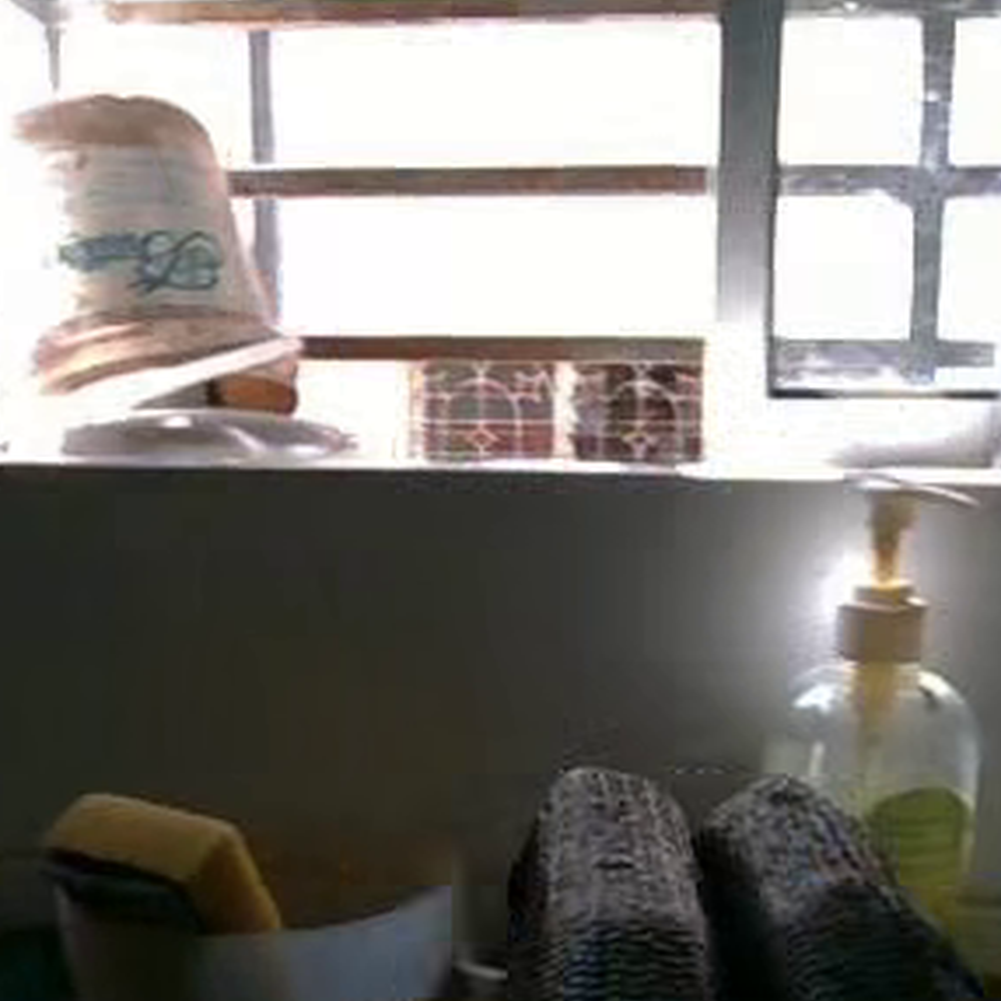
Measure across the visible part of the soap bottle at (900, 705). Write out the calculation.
True size ≈ 5.8 cm
Endpoints: (792, 699), (970, 709)
Size in the image = sqrt((970 - 792)^2 + (709 - 699)^2) = 178 px
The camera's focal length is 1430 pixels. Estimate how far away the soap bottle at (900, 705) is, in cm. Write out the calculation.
Distance = focal length * true size / size in the image = 1430 * 5.8 / 178 = 46.6 cm
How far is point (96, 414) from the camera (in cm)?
77.1
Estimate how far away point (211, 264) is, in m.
0.785
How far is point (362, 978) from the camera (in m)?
0.454
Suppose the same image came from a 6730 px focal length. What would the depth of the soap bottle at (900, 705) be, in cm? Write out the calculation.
Distance = focal length * true size / size in the image = 6730 * 5.8 / 178 = 219.3 cm
